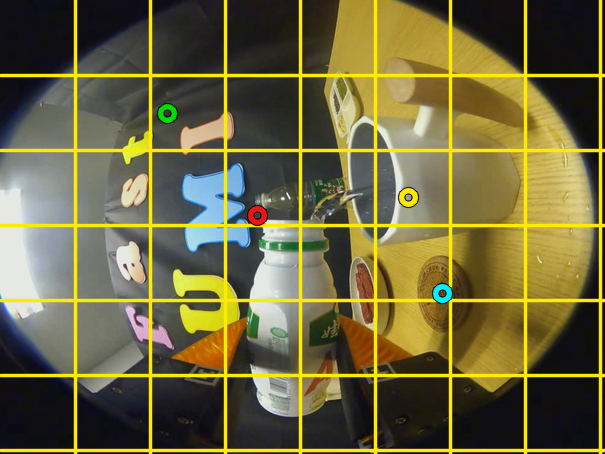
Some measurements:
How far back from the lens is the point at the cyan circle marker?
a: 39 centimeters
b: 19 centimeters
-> b
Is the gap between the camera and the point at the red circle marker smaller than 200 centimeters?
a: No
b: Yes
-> b
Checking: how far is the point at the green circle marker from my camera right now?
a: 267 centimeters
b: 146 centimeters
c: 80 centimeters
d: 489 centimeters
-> c
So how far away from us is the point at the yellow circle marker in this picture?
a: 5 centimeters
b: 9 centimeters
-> b
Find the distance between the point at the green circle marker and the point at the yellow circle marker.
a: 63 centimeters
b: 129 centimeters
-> b
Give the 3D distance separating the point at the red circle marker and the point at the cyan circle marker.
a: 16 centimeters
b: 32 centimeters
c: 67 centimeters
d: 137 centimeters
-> c
